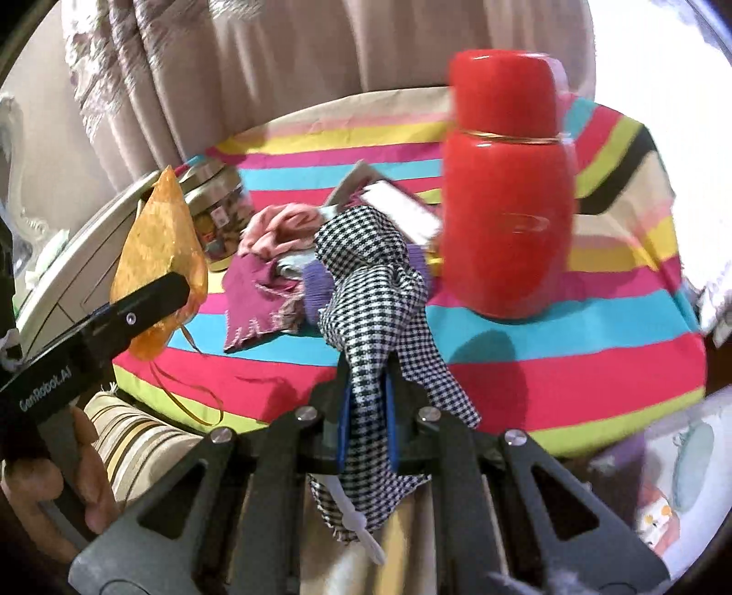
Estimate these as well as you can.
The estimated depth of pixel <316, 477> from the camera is 0.082 meters.
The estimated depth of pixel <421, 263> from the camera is 0.294 meters.
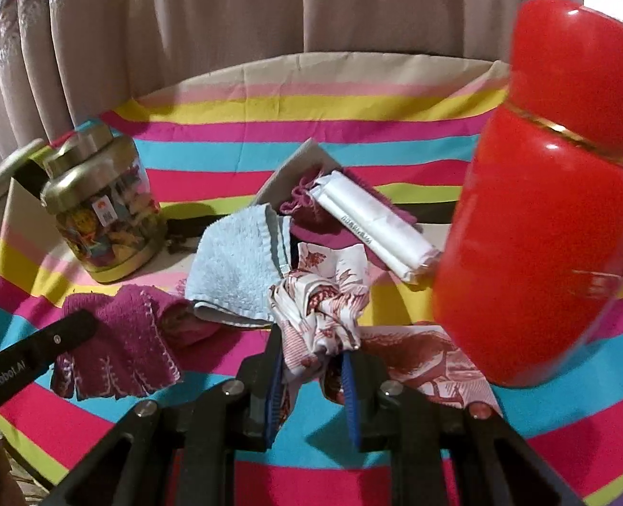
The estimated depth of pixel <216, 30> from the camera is 0.386 meters.
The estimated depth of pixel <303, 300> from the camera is 0.107 meters.
